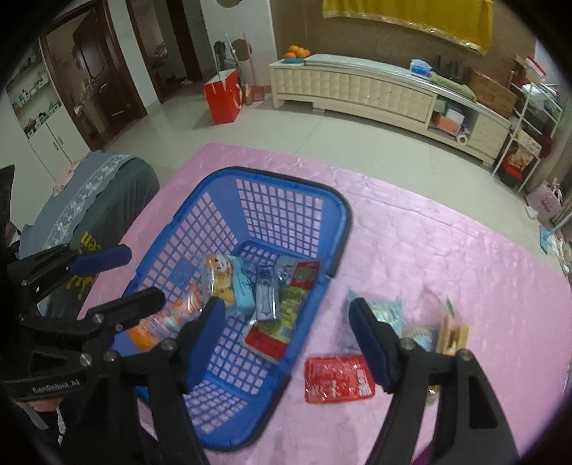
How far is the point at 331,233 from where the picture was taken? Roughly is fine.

Roughly 23 cm.

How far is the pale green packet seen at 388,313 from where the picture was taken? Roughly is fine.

Roughly 23 cm.

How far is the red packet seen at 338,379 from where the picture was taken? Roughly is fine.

Roughly 22 cm.

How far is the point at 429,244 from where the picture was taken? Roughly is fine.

Roughly 30 cm.

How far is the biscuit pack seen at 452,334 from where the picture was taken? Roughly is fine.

Roughly 20 cm.

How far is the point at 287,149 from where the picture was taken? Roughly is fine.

Roughly 115 cm.

